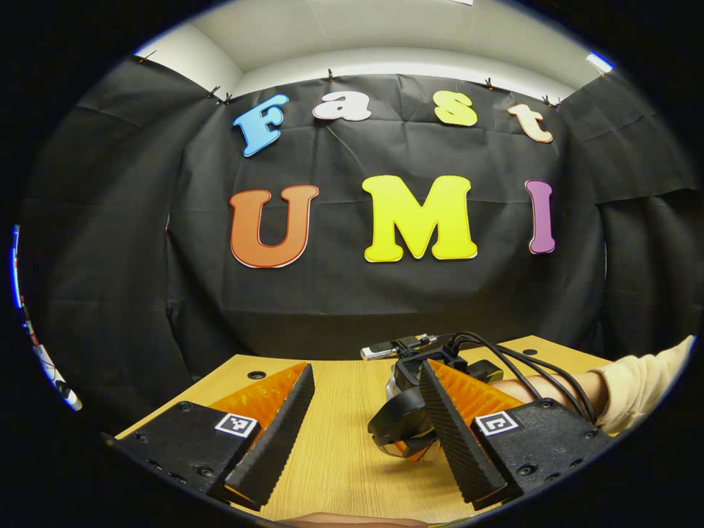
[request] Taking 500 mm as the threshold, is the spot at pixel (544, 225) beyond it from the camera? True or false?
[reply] true
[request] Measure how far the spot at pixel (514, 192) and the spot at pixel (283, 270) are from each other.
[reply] 830 mm
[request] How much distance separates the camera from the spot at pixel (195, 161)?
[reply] 646 mm
